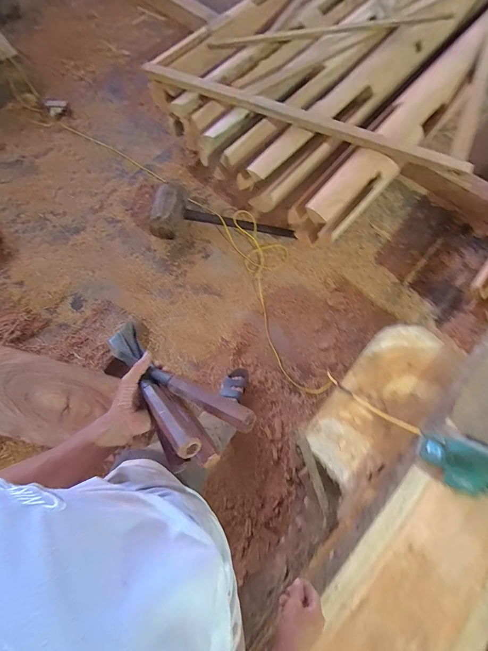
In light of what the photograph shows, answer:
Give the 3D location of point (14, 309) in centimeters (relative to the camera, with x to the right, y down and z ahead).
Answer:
(-114.1, -7.8, 159.8)

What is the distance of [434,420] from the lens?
951 millimetres

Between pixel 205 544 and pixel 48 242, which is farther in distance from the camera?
pixel 48 242

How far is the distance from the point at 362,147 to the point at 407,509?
4.908 feet

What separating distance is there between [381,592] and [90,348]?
1316mm

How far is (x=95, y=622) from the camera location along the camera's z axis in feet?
0.720

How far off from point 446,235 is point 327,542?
161.8 centimetres

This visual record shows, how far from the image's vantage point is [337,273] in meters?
1.595

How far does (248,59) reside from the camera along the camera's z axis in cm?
171.5

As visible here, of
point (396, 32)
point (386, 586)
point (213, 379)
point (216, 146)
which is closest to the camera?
point (386, 586)

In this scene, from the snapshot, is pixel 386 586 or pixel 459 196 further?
pixel 459 196

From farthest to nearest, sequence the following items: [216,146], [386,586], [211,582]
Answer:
1. [216,146]
2. [386,586]
3. [211,582]

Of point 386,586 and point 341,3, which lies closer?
point 386,586

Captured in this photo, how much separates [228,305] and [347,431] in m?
0.802

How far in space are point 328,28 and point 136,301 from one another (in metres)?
1.897

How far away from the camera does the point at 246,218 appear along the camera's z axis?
1.704 m

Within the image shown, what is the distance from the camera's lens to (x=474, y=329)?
1465mm

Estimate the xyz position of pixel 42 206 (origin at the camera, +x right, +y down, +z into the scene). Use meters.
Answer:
(-1.205, -0.713, 1.919)

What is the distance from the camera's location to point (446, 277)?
1.641 metres

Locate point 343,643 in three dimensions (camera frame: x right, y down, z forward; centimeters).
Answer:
(23.7, 75.7, 76.4)

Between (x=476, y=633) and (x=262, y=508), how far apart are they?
669 mm

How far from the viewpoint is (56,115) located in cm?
210.8

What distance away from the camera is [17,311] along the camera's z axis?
1.589 meters
